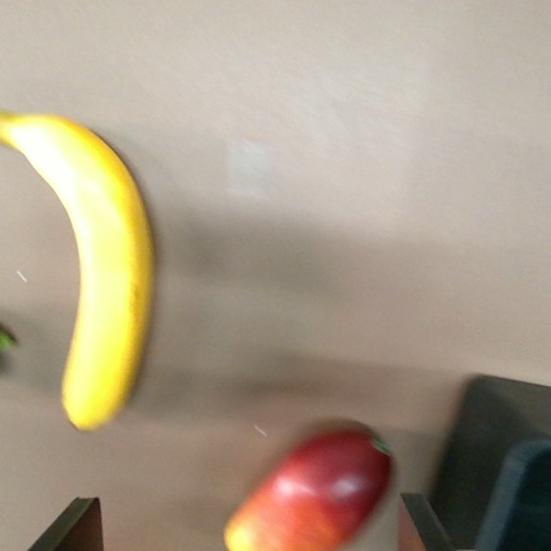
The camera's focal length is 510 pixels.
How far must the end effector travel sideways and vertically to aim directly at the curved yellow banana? Move 90 millimetres to the left and 121 millimetres up.
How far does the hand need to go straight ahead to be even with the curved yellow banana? About 111 millimetres, forward only.
